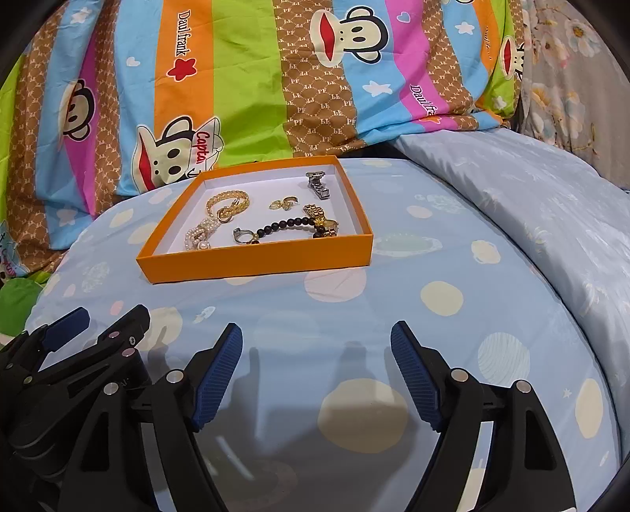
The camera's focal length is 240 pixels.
Give me the range from the camera to the surface at (348, 435). (in centimetres)
That's 10.5 cm.

camera to the surface at (207, 393) distance pls
(in centimetres)
It's 6.8 cm away.

What's the camera's distance to the surface at (130, 238), in centimetres?
About 26.1 cm from the camera.

whether the surface at (485, 435) is farther from the viewer than the surface at (256, 192)
No.

Depth reading at the surface at (267, 333), in centimetres?
15.7 cm from the camera.

Quick sanity check: the surface at (302, 202) more than 10 cm out from the camera?
Yes.

